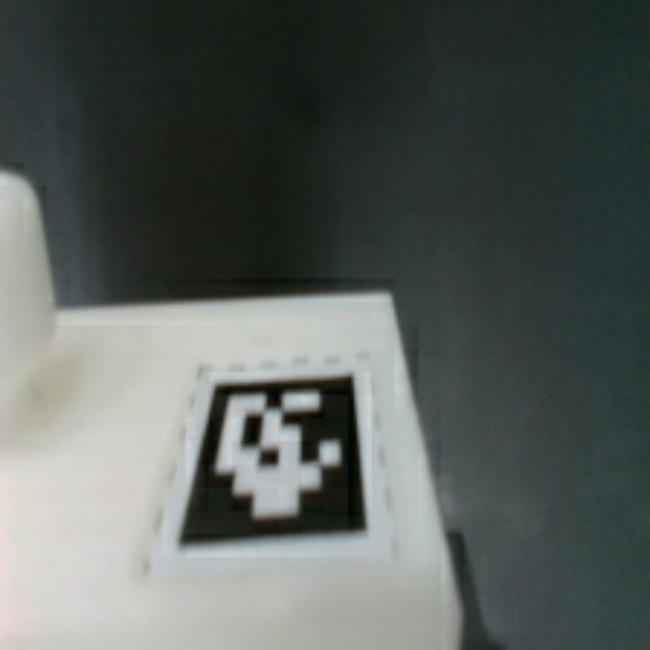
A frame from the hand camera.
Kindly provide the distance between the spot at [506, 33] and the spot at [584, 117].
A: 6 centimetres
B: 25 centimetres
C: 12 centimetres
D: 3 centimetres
D
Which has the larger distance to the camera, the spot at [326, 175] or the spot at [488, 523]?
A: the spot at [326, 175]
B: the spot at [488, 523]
B
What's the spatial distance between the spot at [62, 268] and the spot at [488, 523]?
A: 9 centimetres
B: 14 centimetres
B
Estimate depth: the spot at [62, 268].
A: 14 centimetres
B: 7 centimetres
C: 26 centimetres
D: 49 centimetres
A
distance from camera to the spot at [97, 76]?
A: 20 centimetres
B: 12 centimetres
B
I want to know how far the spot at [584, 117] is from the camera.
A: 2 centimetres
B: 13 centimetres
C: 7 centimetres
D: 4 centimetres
B
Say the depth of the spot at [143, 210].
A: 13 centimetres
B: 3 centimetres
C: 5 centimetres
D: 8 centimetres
A
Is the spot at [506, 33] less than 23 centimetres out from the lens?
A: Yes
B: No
A
